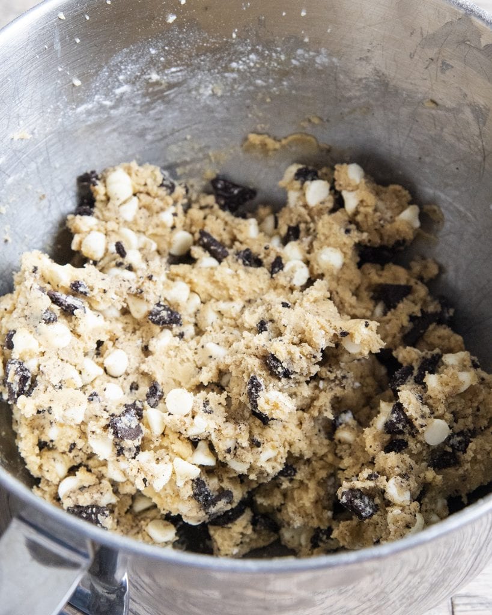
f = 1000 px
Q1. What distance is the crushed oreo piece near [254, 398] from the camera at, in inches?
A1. The estimated depth of the crushed oreo piece near [254, 398] from the camera is 14.9 inches.

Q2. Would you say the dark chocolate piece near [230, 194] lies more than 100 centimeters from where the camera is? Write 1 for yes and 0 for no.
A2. 0

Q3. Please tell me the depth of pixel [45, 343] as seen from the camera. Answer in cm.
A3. Seen from the camera, pixel [45, 343] lies at a depth of 38.5 centimeters.

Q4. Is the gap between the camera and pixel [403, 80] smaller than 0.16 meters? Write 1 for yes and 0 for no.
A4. 0

